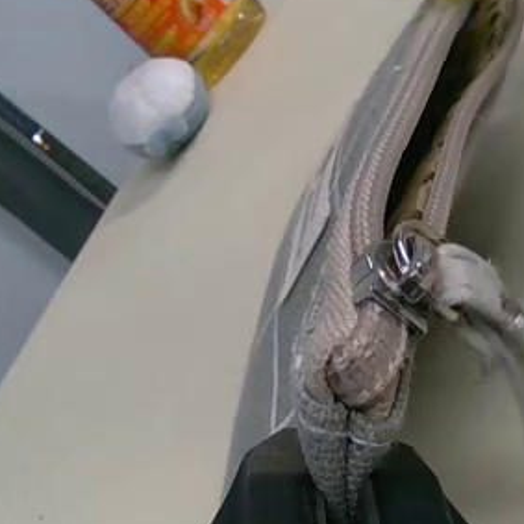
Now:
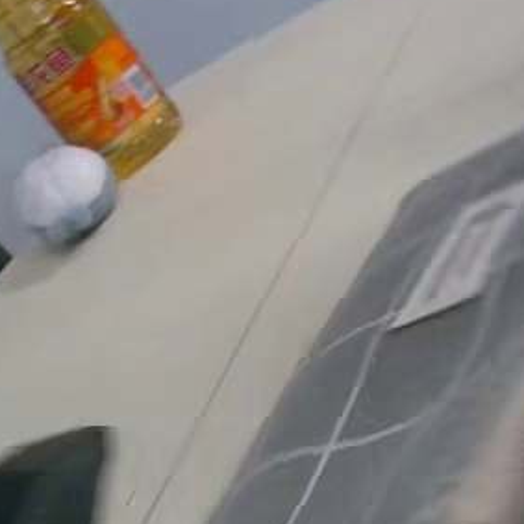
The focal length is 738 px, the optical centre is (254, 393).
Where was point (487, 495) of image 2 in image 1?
moved
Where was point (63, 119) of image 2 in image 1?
[146, 32]
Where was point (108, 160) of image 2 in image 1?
[196, 66]
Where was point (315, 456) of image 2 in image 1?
moved
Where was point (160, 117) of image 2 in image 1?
[241, 12]
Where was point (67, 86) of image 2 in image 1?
out of view
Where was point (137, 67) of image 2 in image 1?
out of view
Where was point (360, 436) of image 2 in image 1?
moved
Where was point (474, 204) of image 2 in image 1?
moved
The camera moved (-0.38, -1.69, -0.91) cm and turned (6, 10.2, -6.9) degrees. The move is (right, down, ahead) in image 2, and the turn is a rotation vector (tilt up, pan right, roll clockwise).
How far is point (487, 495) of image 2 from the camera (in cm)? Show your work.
In image 1: it moved, so can't triangulate
Estimated depth ≈ 9.0 cm
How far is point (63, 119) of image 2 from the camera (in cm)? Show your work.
In image 1: (146, 32)
Lens distortion: too large to triangulate
Estimated depth ≈ 59.8 cm
